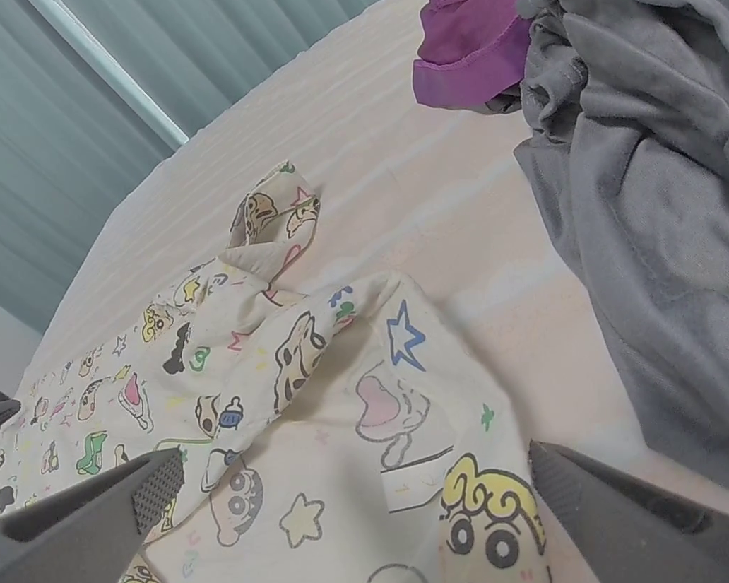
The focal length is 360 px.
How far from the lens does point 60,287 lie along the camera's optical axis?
64.43 inches

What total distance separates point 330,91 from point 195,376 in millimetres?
417

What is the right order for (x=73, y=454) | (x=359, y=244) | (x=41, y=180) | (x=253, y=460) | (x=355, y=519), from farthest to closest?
(x=41, y=180)
(x=73, y=454)
(x=359, y=244)
(x=253, y=460)
(x=355, y=519)

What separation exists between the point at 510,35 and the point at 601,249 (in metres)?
0.144

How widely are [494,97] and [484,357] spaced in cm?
18.6

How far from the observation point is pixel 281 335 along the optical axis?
17.5 centimetres

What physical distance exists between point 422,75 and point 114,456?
1.216ft

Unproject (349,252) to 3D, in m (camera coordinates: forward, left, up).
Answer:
(0.219, 0.009, 0.023)

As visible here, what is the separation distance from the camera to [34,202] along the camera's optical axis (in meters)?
1.292

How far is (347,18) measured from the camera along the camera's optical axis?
116.3 cm

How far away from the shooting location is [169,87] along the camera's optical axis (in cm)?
116.5

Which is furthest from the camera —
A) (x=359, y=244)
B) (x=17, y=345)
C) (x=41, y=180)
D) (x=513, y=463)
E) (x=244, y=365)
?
(x=17, y=345)

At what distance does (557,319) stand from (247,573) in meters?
0.160

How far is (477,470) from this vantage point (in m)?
0.093

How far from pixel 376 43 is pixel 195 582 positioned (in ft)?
2.169

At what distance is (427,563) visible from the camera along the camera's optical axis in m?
0.096

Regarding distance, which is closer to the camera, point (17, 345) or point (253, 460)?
point (253, 460)

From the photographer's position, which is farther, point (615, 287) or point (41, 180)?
point (41, 180)

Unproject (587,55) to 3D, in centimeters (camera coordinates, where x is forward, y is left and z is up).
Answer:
(11.4, -8.9, 9.1)

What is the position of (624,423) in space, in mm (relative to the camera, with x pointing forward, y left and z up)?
(96, -80, -41)

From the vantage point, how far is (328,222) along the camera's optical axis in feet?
0.824

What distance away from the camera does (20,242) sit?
1394 millimetres
